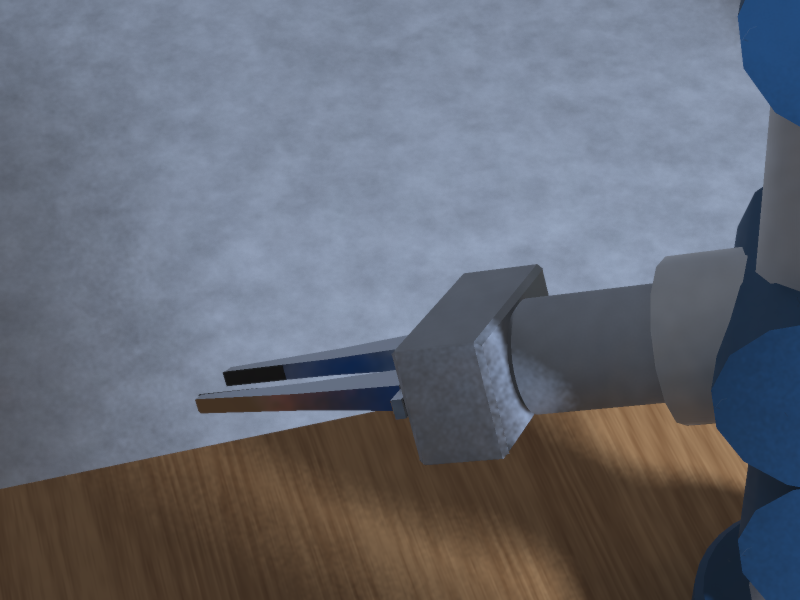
Distance of pixel 737,489 from the lens in millimetres? Tell me briefly. Answer: The estimated depth of pixel 737,489 from the camera is 997 millimetres.
At what distance from the camera does pixel 795,522 appear in millimetres? Tell me briefly. Answer: The depth of pixel 795,522 is 795 millimetres.
Let me know the depth of pixel 488,275. I need it in millimetres. Tell me briefly. Answer: The z-distance from the camera to pixel 488,275 is 872 millimetres.
Check which of pixel 325,391 and pixel 293,36 is farther from the camera. Tell me briefly. Answer: Of the two, pixel 325,391 and pixel 293,36, the farther is pixel 293,36.
How much distance separates the camera from pixel 233,392 in millimetres? Tell me briefly. Answer: The distance from the camera to pixel 233,392 is 879 millimetres.
From pixel 737,489, how far is pixel 233,392 in millimetres? Tell me briefly. Answer: The segment joining pixel 737,489 and pixel 233,392 has a length of 286 millimetres.
